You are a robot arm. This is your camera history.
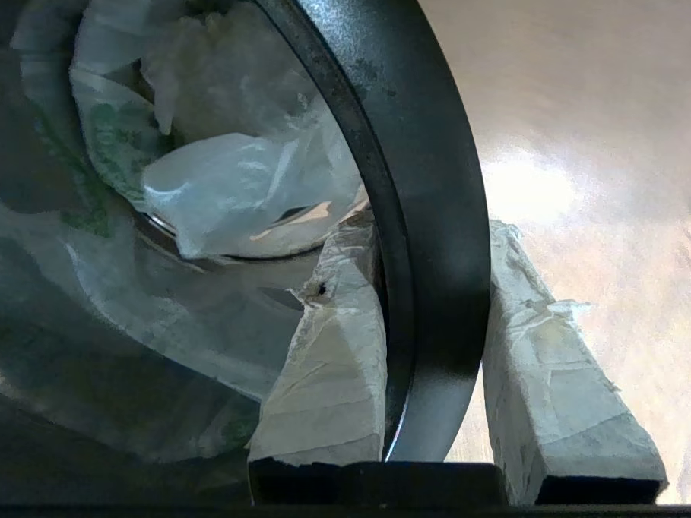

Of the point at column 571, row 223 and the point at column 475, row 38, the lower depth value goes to the point at column 475, row 38.
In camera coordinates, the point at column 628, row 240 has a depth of 76.6 cm.
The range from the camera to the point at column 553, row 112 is 68.3 cm.
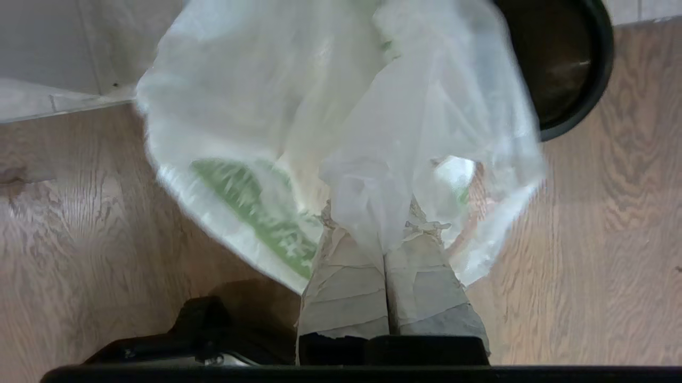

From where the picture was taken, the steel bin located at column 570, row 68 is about 43.6 cm away.
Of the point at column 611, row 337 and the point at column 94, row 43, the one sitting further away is the point at column 611, row 337.
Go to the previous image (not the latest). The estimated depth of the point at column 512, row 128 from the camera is 69.0 cm.
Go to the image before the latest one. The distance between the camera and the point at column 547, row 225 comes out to 74.7 cm.
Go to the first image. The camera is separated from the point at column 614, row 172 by 72.0 cm.
